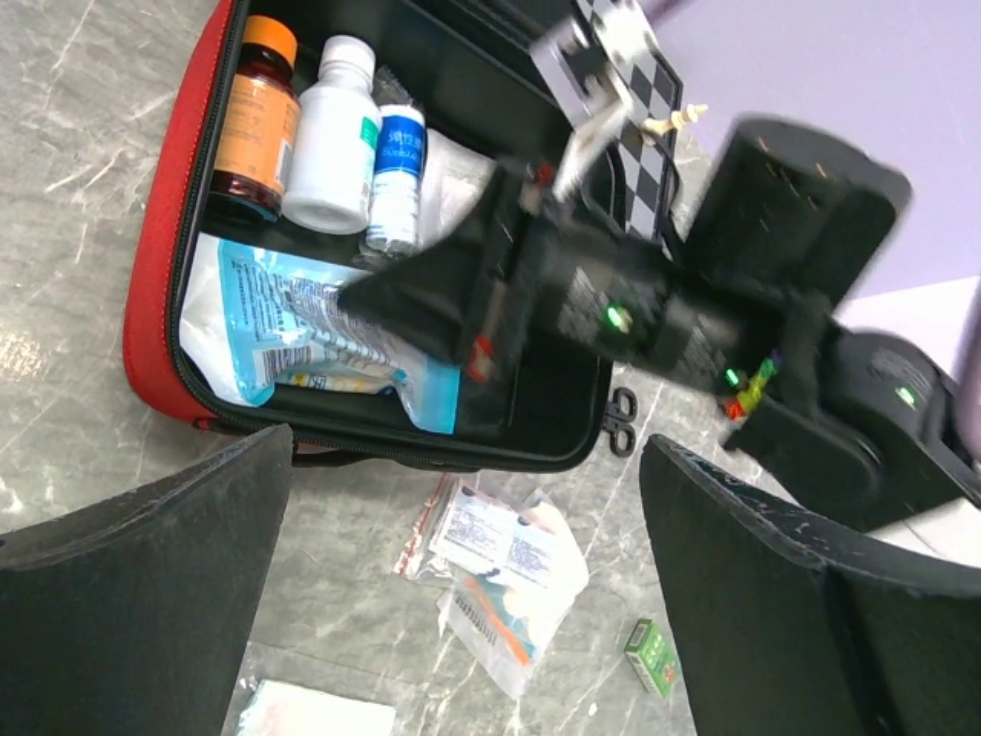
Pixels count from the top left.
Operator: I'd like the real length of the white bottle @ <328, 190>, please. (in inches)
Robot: About 4.2 inches
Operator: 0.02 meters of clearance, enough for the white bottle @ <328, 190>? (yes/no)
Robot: No
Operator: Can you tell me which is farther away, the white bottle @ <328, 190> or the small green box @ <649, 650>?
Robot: The small green box
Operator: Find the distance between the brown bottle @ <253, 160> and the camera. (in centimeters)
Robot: About 27.6 centimeters
